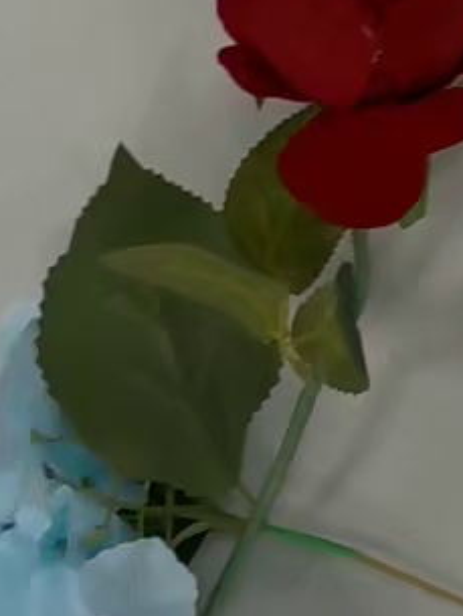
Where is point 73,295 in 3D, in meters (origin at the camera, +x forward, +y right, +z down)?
(0.245, -0.048, -0.004)

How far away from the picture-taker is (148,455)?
0.26 m

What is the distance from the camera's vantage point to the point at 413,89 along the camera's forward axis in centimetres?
19.3

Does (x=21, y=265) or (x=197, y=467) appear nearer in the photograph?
(x=197, y=467)

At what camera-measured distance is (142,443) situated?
0.26 meters

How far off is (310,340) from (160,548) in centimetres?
8.6

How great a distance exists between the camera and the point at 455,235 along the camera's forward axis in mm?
242

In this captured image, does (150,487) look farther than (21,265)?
No

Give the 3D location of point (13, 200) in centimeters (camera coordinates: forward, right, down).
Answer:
(31.8, -8.6, -4.2)

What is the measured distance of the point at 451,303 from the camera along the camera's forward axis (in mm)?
247

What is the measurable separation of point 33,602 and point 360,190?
0.16 meters

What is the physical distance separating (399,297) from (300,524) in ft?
0.31

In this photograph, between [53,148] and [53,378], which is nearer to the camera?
[53,378]

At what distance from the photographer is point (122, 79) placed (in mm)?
282

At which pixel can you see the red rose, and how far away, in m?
(375,9), 0.176 m

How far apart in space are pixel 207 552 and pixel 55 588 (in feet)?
0.27

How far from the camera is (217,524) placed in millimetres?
289

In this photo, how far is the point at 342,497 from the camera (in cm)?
28.0
